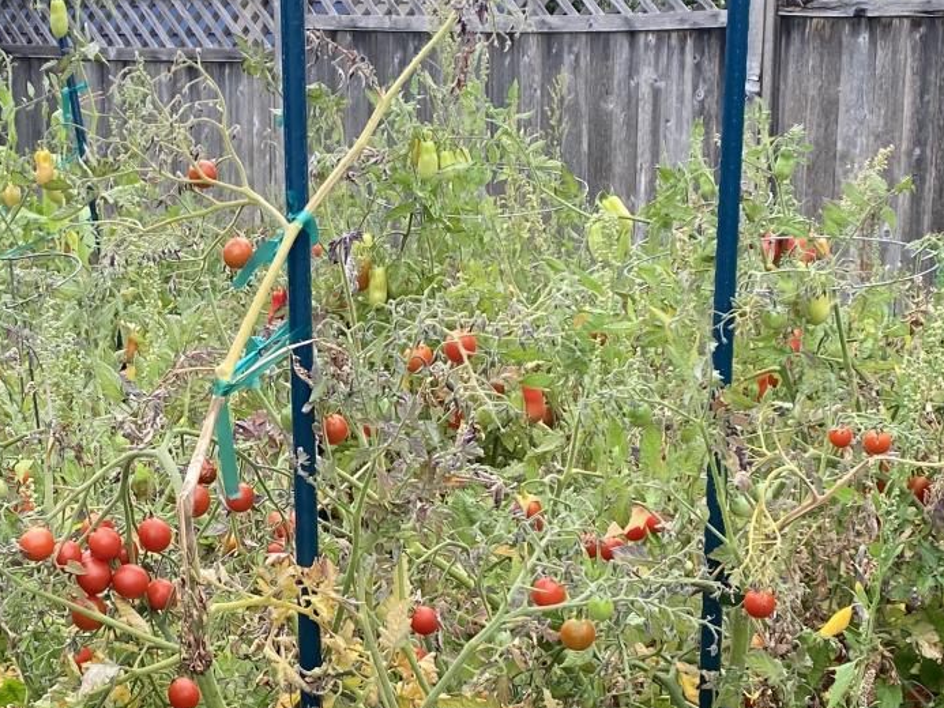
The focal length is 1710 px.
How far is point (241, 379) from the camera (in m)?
1.449
